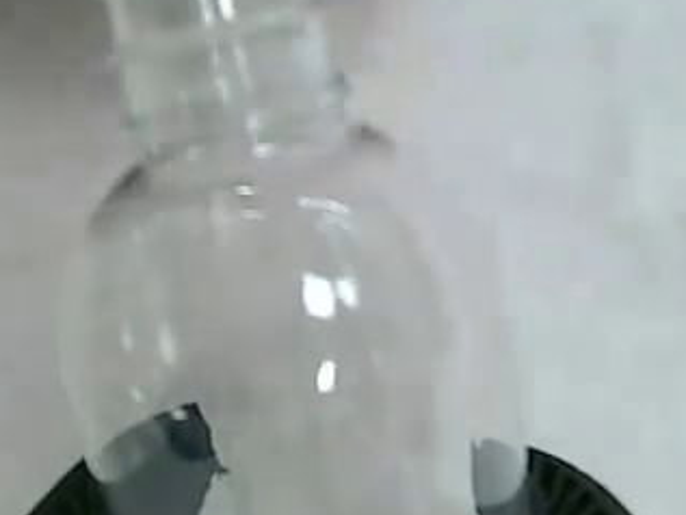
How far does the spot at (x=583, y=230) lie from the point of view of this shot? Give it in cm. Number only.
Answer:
15.3
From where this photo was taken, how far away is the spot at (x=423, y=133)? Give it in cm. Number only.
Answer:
15.9
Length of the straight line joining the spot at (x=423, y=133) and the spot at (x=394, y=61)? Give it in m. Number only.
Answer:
0.012
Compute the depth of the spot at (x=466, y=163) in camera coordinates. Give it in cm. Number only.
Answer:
15.8
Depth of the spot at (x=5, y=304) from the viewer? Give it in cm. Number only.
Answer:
17.3
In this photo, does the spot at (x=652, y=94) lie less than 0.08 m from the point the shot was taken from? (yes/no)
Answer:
No.
